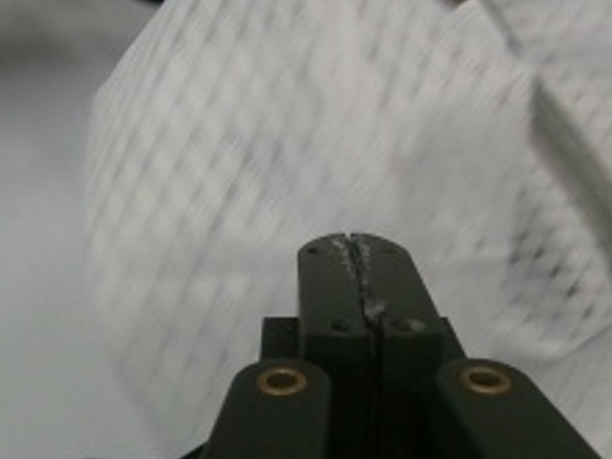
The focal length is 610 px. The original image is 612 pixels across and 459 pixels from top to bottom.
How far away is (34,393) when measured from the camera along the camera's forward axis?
20.4 cm

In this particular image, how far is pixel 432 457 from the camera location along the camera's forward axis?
0.08 m

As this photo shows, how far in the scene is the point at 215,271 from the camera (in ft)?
0.53

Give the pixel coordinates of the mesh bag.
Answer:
[282,143]

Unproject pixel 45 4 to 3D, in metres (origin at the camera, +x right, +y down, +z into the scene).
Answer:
(-0.140, -0.121, 0.335)

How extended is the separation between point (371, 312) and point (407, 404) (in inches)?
0.57

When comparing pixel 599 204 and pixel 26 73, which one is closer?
pixel 599 204

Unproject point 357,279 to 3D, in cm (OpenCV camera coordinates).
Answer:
(0.8, 0.8, 9.8)

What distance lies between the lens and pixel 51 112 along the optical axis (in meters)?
0.28

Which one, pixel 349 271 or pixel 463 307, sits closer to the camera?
pixel 349 271

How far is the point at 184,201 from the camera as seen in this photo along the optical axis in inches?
6.57

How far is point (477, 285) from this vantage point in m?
0.17

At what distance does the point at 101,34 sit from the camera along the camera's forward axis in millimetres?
305

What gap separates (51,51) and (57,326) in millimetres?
159

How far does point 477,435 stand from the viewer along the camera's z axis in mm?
63

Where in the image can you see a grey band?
(602,196)

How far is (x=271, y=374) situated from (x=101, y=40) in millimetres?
271

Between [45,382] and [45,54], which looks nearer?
[45,382]

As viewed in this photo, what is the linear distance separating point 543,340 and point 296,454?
125mm
